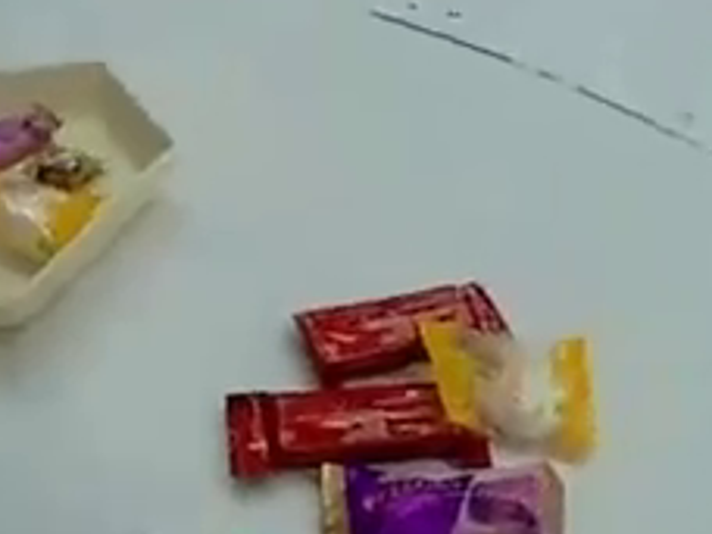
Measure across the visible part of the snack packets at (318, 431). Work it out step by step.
Actual size ≈ 7.8 cm
Opposite edges: (229, 439), (447, 421)
Size in the image = √((447 − 229)² + (439 − 421)²) = 219 px
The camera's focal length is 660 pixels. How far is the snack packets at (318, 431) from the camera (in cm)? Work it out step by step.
Distance = focal length × actual size ÷ size in the image = 660 × 7.8 ÷ 219 = 23.5 cm
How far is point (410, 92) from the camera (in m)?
0.405
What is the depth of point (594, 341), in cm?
27.0
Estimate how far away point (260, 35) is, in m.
0.460
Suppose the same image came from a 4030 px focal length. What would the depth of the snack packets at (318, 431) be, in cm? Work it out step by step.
Distance = focal length × actual size ÷ size in the image = 4030 × 7.8 ÷ 219 = 143.5 cm
